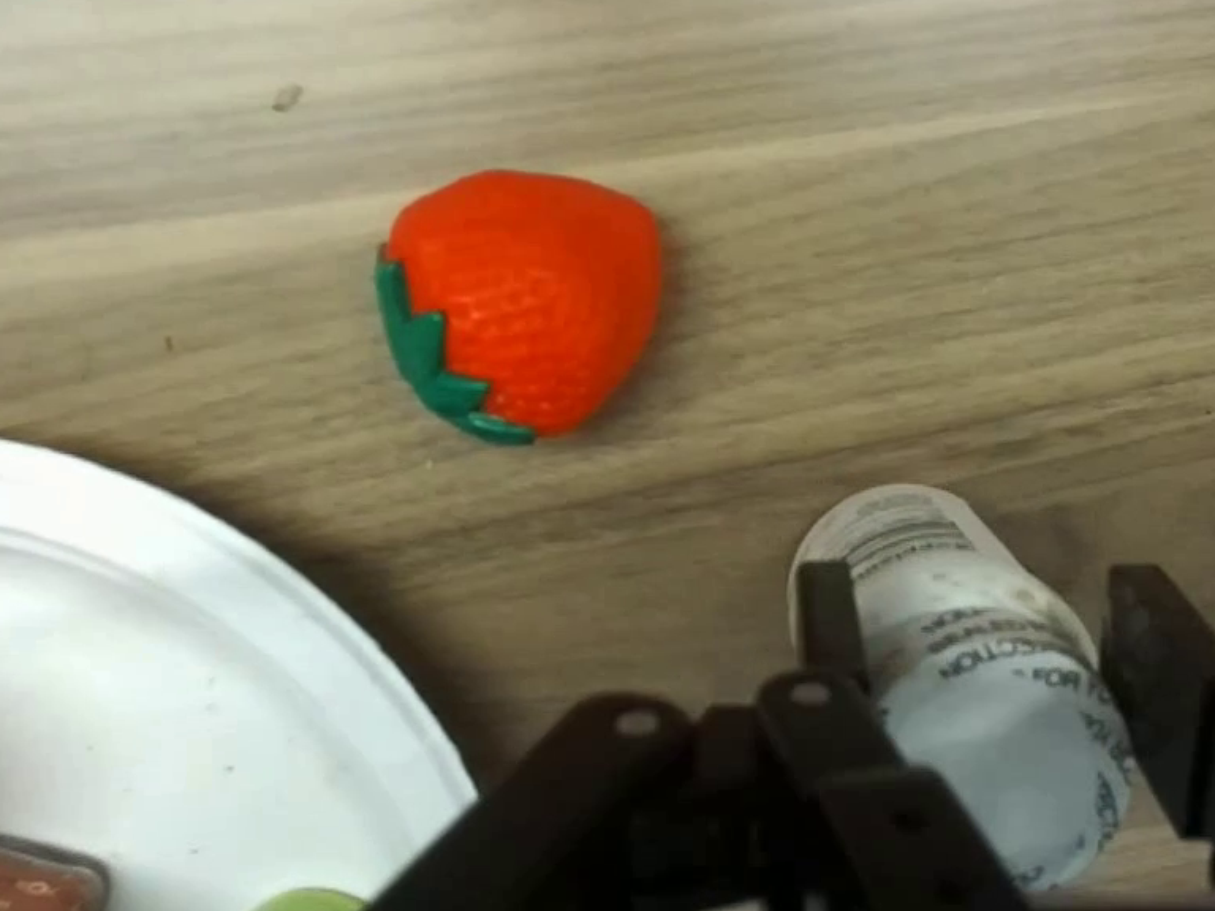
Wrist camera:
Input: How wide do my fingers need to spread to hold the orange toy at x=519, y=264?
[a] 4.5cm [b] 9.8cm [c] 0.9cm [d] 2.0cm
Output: a
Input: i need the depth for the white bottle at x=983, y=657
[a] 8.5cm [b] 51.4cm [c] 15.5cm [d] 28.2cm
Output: c
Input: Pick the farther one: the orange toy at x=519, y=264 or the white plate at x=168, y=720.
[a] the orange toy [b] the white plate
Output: b
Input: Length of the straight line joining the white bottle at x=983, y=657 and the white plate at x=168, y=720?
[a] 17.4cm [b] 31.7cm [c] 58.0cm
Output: a
